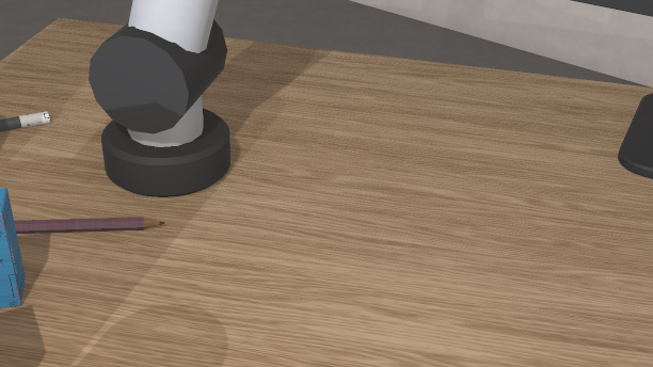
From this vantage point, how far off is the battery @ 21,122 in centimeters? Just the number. 71.7
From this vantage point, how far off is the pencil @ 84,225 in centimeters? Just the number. 59.1
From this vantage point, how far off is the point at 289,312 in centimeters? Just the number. 53.0
